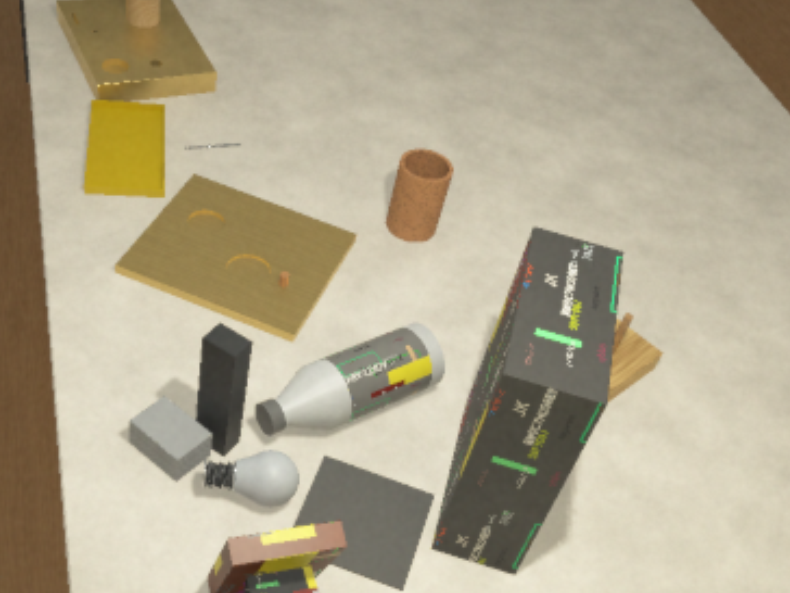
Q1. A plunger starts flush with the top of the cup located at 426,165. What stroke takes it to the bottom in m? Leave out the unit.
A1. 0.075

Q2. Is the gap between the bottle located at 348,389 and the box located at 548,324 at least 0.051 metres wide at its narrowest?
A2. no

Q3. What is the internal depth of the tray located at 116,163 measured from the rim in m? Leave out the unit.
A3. 0.009

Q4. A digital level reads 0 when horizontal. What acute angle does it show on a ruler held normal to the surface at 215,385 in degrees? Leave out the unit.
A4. 0

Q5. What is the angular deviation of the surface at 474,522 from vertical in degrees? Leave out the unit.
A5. 0

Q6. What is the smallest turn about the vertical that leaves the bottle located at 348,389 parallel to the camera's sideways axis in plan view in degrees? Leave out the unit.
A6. 37

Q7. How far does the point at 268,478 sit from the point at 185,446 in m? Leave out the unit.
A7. 0.077

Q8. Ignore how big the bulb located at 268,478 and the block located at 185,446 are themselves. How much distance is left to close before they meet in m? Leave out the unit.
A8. 0.012

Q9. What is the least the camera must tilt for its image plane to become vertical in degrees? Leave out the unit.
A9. 42

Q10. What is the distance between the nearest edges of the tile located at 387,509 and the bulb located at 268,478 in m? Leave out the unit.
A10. 0.013

